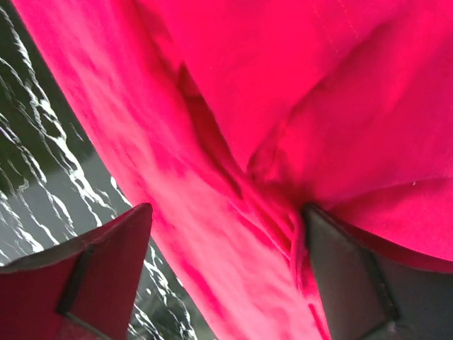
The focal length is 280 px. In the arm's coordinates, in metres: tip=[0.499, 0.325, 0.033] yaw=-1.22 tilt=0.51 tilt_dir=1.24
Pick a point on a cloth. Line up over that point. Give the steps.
Cloth: at (230, 112)
Going straight down, the gripper lands at: (229, 204)
Offset right in the picture ~ 0.000 m
Offset up in the picture ~ 0.051 m
Picture right, in the arm's axes = (cos(yaw), sin(yaw)) = (cos(-1.22), sin(-1.22)) = (0.344, -0.939)
Picture up, in the arm's axes = (-sin(yaw), cos(yaw)) = (0.939, 0.344)
Move = offset right * picture right + offset up * picture up = 0.000 * (0.344, -0.939) + 0.051 * (0.939, 0.344) = (0.048, 0.018) m
Target = tip + move = (0.499, 0.325) + (0.048, 0.018) = (0.547, 0.343) m
Length of the move = sqrt(0.048**2 + 0.018**2) = 0.051 m
Lined up before moving (within 0.02 m)? 0.051 >= 0.02, so no
